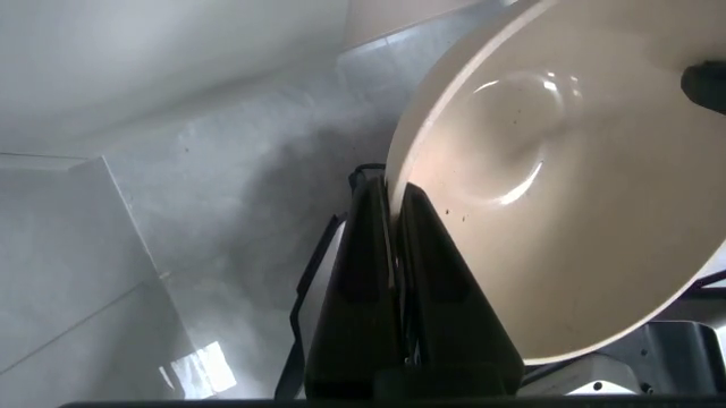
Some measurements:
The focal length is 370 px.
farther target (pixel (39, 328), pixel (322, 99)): Pixel (322, 99)
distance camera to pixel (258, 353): 73.1 centimetres
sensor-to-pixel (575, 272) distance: 16.7 centimetres
